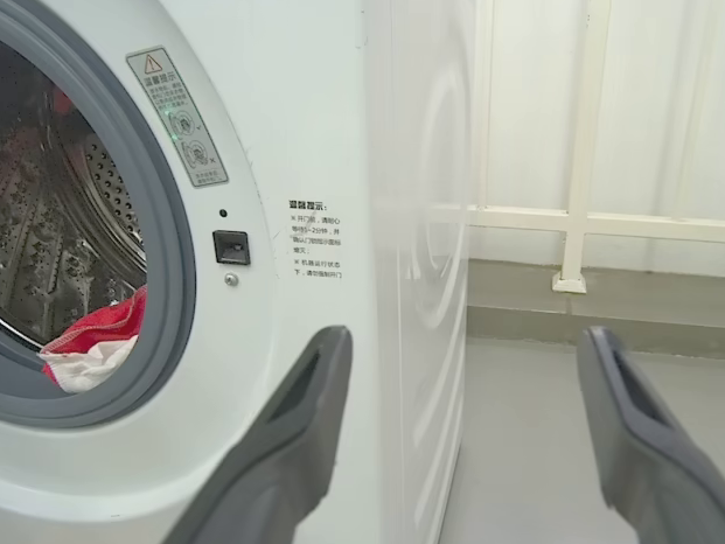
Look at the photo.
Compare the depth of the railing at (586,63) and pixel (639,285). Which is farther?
pixel (639,285)

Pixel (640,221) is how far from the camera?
105 cm

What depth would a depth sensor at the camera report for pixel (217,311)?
40 cm

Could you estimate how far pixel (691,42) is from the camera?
97 cm

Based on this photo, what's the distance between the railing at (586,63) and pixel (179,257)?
86 cm

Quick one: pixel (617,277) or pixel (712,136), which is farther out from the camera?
pixel (617,277)

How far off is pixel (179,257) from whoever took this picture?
39 cm

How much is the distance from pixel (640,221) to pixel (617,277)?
19 cm

